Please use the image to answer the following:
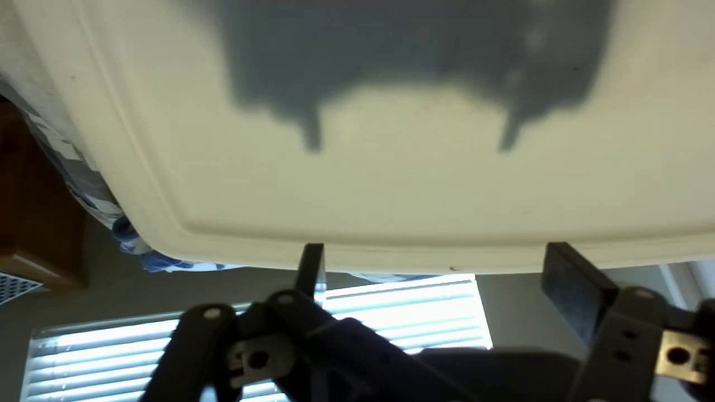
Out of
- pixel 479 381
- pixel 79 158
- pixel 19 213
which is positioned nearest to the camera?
pixel 479 381

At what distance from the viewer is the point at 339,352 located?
87mm

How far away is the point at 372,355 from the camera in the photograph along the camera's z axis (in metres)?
0.087

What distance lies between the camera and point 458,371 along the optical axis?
9.1 cm

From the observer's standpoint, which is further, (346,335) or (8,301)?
(8,301)

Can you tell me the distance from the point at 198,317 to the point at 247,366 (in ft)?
0.065

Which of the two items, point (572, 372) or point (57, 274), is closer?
point (572, 372)

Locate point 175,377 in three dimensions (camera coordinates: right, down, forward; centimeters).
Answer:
(-3.9, 3.7, 8.7)

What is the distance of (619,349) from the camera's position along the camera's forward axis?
0.289 feet

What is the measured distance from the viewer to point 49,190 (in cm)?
135.1

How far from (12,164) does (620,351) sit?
1.586 metres

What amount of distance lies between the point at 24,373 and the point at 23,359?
4.8 cm

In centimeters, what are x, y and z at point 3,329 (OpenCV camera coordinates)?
(-122.8, 43.6, 141.5)

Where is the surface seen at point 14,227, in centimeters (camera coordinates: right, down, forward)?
(-97.9, 6.8, 116.4)

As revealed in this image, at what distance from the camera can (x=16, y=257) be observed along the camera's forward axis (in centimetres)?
115.5

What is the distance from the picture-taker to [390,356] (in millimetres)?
88

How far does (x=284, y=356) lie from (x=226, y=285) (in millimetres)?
1548

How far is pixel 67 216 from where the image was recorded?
144.2 cm

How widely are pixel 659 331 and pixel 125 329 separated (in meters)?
1.687

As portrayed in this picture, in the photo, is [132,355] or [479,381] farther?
[132,355]

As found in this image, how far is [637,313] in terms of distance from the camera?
0.108m

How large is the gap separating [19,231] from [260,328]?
1424mm

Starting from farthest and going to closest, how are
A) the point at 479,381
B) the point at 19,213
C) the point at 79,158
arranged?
the point at 19,213
the point at 79,158
the point at 479,381
